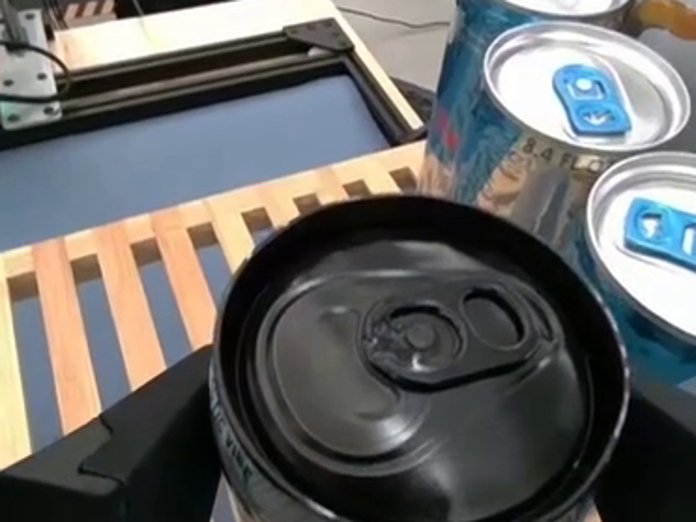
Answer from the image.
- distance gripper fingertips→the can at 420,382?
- 2.7cm from the fingertips.
